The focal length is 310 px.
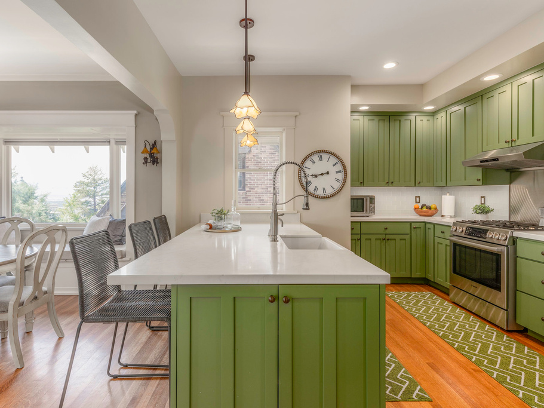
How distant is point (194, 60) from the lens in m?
3.32

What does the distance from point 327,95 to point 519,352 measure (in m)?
3.06

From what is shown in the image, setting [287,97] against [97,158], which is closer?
[287,97]

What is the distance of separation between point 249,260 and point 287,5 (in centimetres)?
198

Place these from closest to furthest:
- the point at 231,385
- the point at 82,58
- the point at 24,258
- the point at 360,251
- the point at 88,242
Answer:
the point at 231,385 → the point at 88,242 → the point at 24,258 → the point at 82,58 → the point at 360,251

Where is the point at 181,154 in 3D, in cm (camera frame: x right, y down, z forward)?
(-107, -59, 374)

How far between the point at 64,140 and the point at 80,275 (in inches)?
145

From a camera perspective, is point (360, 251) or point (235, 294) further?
point (360, 251)

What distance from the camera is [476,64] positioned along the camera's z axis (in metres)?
3.08

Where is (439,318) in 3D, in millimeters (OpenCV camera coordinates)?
(1652, 1122, 3036)

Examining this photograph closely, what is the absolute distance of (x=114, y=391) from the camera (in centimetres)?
193

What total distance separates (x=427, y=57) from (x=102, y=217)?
438 centimetres

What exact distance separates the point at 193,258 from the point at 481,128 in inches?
136

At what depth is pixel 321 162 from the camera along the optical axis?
3739 mm

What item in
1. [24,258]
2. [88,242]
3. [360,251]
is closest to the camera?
[88,242]

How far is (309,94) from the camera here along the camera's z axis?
12.3 ft

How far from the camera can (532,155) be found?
8.73ft

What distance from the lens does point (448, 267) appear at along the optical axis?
3.66 meters

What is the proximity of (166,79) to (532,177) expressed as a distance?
389cm

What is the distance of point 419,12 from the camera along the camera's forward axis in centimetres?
245

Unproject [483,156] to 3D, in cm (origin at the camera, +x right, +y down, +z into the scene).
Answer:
(225, -50, 328)

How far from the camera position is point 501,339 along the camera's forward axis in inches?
101
